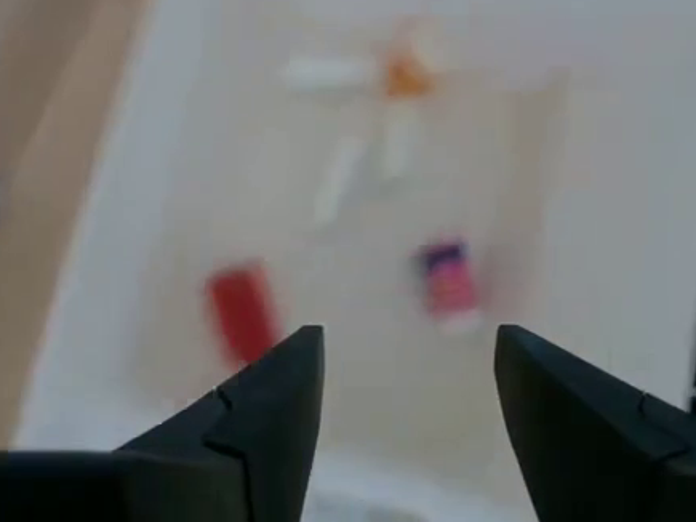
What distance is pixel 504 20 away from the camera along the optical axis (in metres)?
0.537

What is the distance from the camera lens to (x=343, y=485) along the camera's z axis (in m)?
0.438

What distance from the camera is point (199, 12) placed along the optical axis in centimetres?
44.4

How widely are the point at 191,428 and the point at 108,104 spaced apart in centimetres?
42.1

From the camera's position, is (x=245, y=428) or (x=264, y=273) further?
(x=264, y=273)

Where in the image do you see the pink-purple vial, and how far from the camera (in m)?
[445,276], 0.480 m

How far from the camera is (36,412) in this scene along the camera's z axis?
384 mm

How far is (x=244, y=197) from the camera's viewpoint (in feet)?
1.447

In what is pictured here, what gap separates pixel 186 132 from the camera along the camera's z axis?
432mm

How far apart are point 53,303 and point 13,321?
3.0cm

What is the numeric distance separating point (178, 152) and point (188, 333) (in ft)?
0.492

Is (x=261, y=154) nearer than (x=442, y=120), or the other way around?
(x=261, y=154)

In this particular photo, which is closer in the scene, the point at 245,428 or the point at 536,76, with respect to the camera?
the point at 245,428

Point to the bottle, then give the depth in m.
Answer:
(242, 306), 0.409 m

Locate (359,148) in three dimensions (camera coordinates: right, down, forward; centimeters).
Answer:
(1.0, -10.5, 47.8)

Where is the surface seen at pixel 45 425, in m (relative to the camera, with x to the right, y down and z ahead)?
(-0.227, 0.123, 0.385)

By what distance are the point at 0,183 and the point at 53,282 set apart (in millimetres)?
85

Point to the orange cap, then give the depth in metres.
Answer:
(405, 76), 0.499 metres

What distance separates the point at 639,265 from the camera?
1.813 feet

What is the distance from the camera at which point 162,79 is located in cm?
43.0
